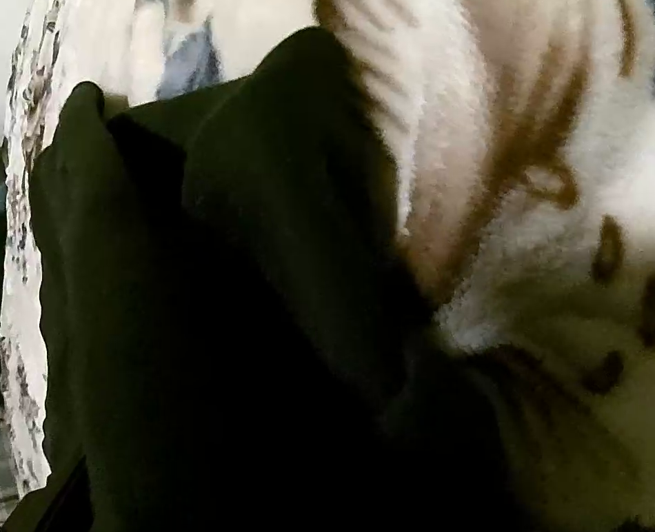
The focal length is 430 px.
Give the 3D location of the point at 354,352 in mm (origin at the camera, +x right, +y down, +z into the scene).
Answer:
(4, 14, 67)

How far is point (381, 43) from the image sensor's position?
0.250 ft

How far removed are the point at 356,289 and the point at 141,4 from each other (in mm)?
177

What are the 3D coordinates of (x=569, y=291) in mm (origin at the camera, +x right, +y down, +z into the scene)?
(35, 2, 54)

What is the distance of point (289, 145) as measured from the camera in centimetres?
7.8

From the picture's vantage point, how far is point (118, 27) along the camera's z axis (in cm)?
18.1

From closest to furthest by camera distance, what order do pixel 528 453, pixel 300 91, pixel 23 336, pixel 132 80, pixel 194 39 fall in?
pixel 528 453
pixel 300 91
pixel 194 39
pixel 132 80
pixel 23 336

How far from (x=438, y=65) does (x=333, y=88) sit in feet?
0.077

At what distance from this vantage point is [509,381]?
62 millimetres

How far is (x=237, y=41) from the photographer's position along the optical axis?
0.354 feet

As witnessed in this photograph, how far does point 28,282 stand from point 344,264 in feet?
1.836

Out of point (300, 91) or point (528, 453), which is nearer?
point (528, 453)

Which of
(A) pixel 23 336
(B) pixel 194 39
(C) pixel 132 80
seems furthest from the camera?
(A) pixel 23 336

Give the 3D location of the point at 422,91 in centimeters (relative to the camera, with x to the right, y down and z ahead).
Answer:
(1.8, -3.1, 7.0)

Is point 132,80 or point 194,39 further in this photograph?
point 132,80

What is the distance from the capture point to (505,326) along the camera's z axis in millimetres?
62

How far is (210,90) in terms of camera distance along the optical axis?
113 mm

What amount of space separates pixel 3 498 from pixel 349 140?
181.8 centimetres

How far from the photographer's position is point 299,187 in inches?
2.97

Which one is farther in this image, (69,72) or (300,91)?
(69,72)

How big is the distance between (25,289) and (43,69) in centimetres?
31.2

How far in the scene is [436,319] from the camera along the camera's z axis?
0.068 m
